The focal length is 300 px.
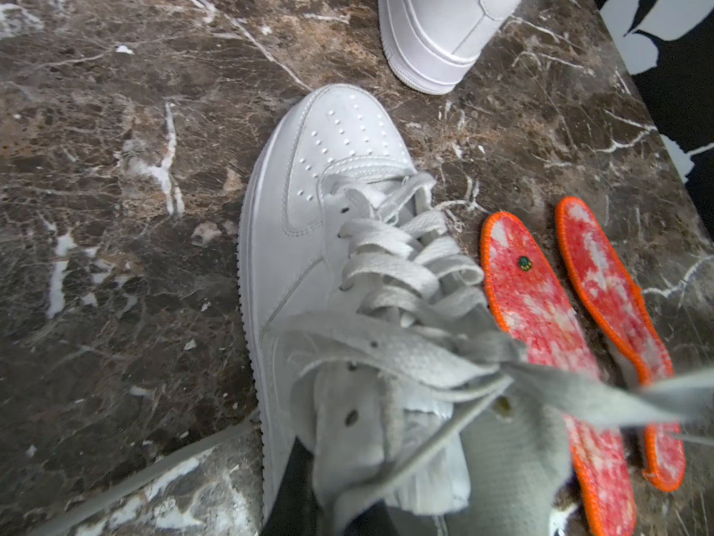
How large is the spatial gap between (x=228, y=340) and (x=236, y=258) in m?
0.044

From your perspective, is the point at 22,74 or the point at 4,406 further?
the point at 22,74

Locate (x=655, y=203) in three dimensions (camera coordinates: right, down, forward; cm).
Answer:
(36.1, -7.5, 41.3)

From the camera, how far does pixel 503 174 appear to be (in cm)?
30.0

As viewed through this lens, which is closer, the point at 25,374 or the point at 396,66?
the point at 25,374

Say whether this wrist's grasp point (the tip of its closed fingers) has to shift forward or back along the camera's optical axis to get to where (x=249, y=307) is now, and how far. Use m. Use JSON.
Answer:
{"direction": "forward", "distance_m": 0.051}

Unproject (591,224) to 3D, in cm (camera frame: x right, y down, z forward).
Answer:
(22.8, -4.1, 32.5)

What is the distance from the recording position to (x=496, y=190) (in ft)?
0.950

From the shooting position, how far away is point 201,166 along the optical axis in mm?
173

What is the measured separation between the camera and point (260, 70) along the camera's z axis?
20.8 centimetres

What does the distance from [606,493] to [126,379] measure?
0.306 meters

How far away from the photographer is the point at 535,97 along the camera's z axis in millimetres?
361

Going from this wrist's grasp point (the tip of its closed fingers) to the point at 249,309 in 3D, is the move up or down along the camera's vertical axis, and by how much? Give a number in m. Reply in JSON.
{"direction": "up", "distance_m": 0.029}

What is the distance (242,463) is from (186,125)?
0.184 metres

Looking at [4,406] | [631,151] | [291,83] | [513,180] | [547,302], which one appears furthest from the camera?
[631,151]

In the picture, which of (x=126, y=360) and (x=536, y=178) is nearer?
(x=126, y=360)

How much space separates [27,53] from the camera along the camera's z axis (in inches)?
5.63

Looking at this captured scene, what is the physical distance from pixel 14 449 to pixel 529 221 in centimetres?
37.2

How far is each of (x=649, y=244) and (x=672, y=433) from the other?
195 millimetres

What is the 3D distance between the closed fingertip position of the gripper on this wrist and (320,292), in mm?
44

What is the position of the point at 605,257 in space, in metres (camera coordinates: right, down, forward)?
(0.236, -0.010, 0.320)

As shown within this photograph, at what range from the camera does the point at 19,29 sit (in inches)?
5.64

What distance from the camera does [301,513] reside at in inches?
2.41

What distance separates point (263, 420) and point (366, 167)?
0.123 metres

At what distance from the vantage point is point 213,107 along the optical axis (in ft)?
0.606

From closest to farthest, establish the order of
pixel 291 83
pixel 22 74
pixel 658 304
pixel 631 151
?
pixel 22 74, pixel 291 83, pixel 658 304, pixel 631 151

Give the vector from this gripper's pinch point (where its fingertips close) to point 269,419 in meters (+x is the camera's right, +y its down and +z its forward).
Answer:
(-0.026, 0.012, 0.030)
